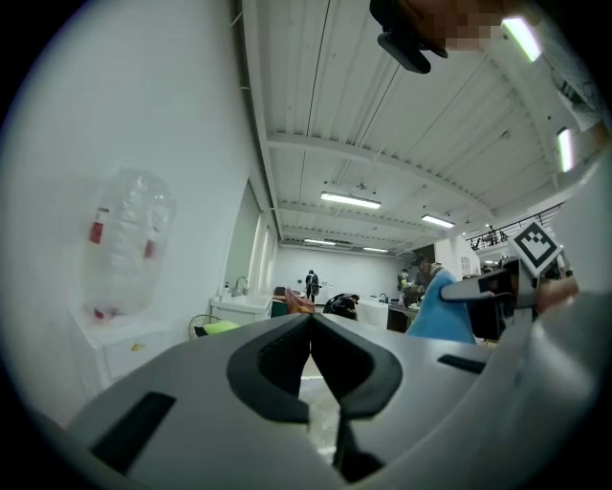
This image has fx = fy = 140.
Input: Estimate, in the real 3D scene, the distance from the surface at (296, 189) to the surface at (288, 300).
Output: 2.35 m
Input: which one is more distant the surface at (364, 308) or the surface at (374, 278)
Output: the surface at (374, 278)
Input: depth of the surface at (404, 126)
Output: 1.24 m
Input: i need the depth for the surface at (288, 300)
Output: 3.00 m
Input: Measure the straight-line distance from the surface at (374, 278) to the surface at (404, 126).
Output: 4.50 m
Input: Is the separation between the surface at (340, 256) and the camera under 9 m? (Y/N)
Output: Y
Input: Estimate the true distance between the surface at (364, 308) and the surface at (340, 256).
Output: 1.93 m
